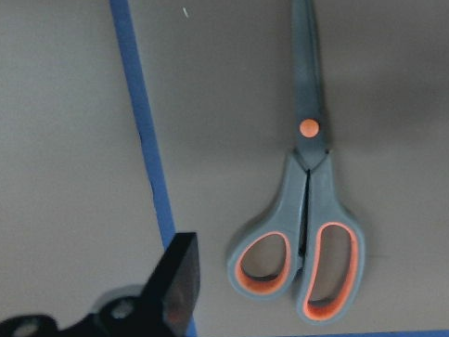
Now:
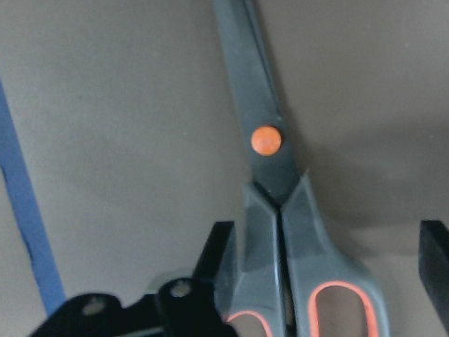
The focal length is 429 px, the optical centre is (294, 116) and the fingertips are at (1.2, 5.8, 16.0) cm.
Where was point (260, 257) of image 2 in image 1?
[291, 199]
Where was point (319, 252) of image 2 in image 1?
[329, 203]
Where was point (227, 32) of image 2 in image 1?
[297, 61]
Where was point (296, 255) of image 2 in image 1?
[315, 203]
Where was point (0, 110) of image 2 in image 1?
[141, 96]
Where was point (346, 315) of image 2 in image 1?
[338, 244]
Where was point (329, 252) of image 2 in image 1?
[336, 204]
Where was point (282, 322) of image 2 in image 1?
[298, 242]
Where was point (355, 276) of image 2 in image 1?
[349, 220]
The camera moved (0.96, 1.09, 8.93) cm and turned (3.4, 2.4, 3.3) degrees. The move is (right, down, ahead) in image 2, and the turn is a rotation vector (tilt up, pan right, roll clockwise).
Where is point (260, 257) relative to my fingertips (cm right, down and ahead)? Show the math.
In image 1: (291, 199)
Lens distortion: small
Without the rotation = (291, 199) rotated by (-3.4, -2.4, -3.3) degrees = (278, 226)
Shift in y = 226 − 257 = -31 px
Pixels from centre = 226 − 116 = 110 px
Depth = (focal length × move down − pixels from centre × move ahead) / shift = (429 × 1.09 − 110 × 8.93) / (-31) = (467.61 − 982.3) / (-31) = -514.69 / (-31) = 16.6 cm
Right of the camera = (x − centre x) × depth / focal length = (260 − 294) × 16.6 / 429 = -1.3 cm
Down from the camera = (y − centre y) × depth / focal length = (257 − 116) × 16.6 / 429 = 5.5 cm
From the fingertips = (right, down, depth) − fingertips = (-1.3, 5.5, 16.6) − (1.2, 5.8, 16.0) = (-2.5, -0.3, 0.6) cm
Between the fingers? maybe
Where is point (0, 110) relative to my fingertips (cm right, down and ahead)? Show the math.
In image 1: (141, 96)
Lens distortion: small
Without the rotation = (141, 96) rotated by (-3.4, -2.4, -3.3) degrees = (120, 131)
Shift in x = 120 − 0 = 120 px
Pixels from centre = 120 − 294 = -174 px
Depth = (focal length × move right − pixels from centre × move ahead) / shift = (429 × 0.96 − (-174) × 8.93) / 120 = (411.84 − (-1553.82)) / 120 = 1965.66 / 120 = 16.4 cm
Right of the camera = (x − centre x) × depth / focal length = (0 − 294) × 16.4 / 429 = -11.2 cm
Down from the camera = (y − centre y) × depth / focal length = (110 − 116) × 16.4 / 429 = -0.2 cm
From the fingertips = (right, down, depth) − fingertips = (-11.2, -0.2, 16.4) − (1.2, 5.8, 16.0) = (-12.4, -6.0, 0.4) cm
Between the fingers? no
